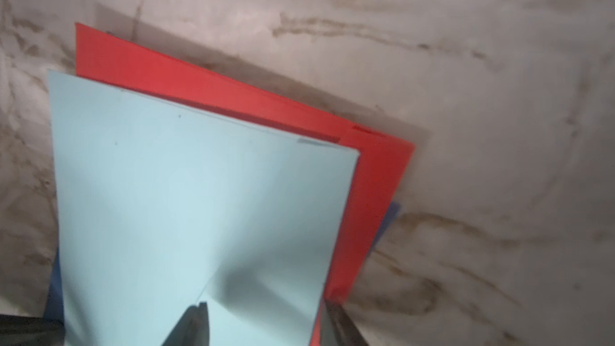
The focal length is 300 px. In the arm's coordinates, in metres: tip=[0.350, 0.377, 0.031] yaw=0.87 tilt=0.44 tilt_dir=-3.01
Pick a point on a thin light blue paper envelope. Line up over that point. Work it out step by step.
Thin light blue paper envelope: at (201, 203)
Spot straight below the gripper: (271, 311)
Error right in the image ≈ -0.024 m
Error up in the image ≈ 0.032 m
Image right, in the arm's axes = (cos(yaw), sin(yaw)) = (cos(0.87), sin(0.87)) = (0.645, 0.764)
Image up, in the arm's axes = (-sin(yaw), cos(yaw)) = (-0.764, 0.645)
Move = error right × image right + error up × image up = -0.024 × (0.645, 0.764) + 0.032 × (-0.764, 0.645) = (-0.040, 0.002) m
Goal = tip + move = (0.350, 0.377) + (-0.040, 0.002) = (0.310, 0.379) m
Length of the move = √((-0.040)² + 0.002²) = 0.040 m
Lined up before moving (within 0.02 m)? 0.040 ≥ 0.02, so no
